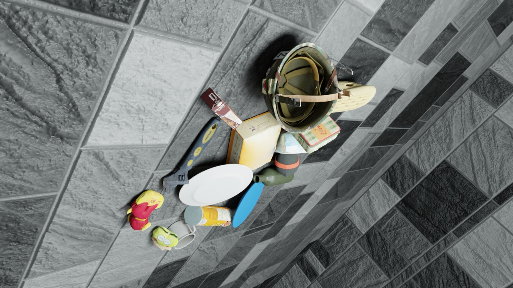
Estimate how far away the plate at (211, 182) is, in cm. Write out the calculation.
Edge pixels: (178, 197), (252, 172)
True size ≈ 24.7 cm
Apparent size = √((252 − 178)² + (197 − 172)²) = 78 px
Focal length ≈ 370 px
Depth = focal length × true size / apparent size = 370 × 24.7 / 78 = 117.2 cm
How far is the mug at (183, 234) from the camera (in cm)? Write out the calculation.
Edge pixels: (179, 220), (187, 245)
True size ≈ 9.5 cm
Apparent size = √((187 − 179)² + (245 − 220)²) = 26 px
Depth = focal length × true size / apparent size = 370 × 9.5 / 26 = 135.2 cm
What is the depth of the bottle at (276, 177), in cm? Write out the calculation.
Edge pixels: (253, 180), (294, 174)
True size ≈ 16.1 cm
Apparent size = √((294 − 253)² + (180 − 174)²) = 41 px
Depth = focal length × true size / apparent size = 370 × 16.1 / 41 = 145.3 cm
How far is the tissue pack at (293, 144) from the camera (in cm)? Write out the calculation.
Edge pixels: (277, 141), (317, 149)
True size ≈ 13.3 cm
Apparent size = √((317 − 277)² + (149 − 141)²) = 41 px
Depth = focal length × true size / apparent size = 370 × 13.3 / 41 = 120.0 cm
